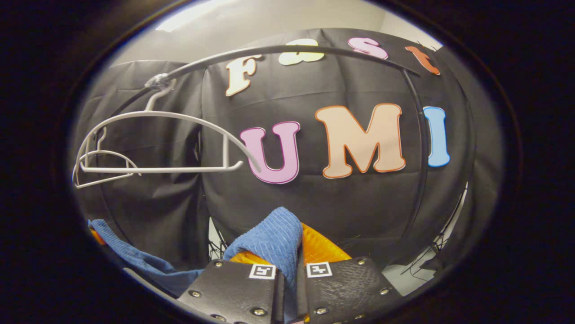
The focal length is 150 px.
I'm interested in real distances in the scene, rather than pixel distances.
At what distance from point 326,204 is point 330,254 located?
523 mm

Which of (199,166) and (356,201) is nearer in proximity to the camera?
(356,201)

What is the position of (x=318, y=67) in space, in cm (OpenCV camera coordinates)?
(13.7, -50.8, 50.0)

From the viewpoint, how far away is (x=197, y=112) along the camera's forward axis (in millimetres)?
715

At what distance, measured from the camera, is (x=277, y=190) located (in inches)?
25.02

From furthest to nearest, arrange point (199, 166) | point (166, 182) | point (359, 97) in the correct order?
point (199, 166) > point (166, 182) > point (359, 97)

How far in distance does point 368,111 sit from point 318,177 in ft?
1.203

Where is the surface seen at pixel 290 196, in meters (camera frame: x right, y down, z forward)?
(0.007, 0.156, 0.621)

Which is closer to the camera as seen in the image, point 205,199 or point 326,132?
point 326,132

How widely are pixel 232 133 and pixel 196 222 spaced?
65.9 cm

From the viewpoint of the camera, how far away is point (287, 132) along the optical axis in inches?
22.58

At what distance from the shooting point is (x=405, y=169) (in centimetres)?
44.6

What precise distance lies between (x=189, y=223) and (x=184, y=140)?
21.78 inches

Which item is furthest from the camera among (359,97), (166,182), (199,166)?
(199,166)

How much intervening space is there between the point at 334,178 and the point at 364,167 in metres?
0.133

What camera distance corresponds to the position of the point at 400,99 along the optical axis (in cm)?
40.0

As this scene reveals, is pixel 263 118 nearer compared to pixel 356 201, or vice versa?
pixel 356 201

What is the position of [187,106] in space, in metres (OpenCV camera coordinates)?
(-0.627, -0.418, 0.653)

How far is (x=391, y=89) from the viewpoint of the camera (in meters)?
0.408

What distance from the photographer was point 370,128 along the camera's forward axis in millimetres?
468

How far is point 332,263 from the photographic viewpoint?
6.1 cm

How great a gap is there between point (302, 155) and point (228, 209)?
54.6 centimetres

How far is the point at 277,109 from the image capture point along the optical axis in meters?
0.585
